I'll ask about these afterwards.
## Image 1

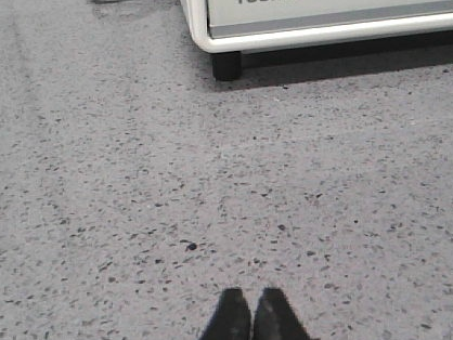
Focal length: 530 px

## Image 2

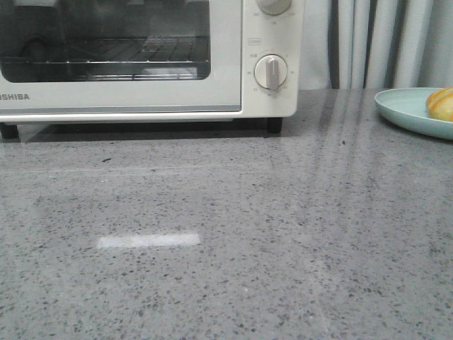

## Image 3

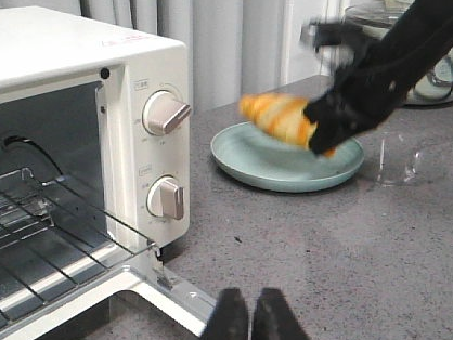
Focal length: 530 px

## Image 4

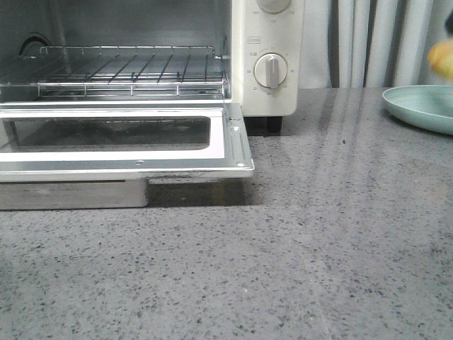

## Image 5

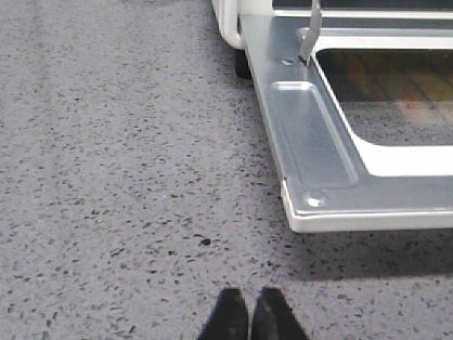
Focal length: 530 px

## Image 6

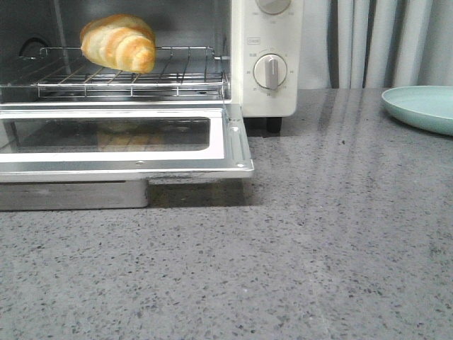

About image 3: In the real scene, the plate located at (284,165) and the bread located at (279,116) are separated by 0.063 meters, point to point.
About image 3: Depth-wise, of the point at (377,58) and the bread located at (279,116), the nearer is the point at (377,58).
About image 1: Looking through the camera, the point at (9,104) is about 0.320 meters away.
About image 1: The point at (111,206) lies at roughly 0.229 meters from the camera.
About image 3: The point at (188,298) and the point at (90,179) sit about 0.130 meters from each other.
